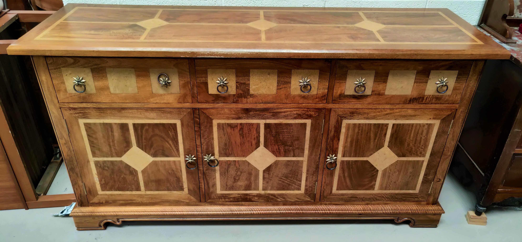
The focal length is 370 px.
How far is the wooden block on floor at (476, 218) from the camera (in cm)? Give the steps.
Edge pixels: (465, 217), (487, 218)
Actual span ≈ 11.3 cm
Apparent span = √((487 − 465)² + (218 − 217)²) = 22 px
Depth = focal length × actual span ÷ apparent span = 370 × 11.3 ÷ 22 = 190.0 cm
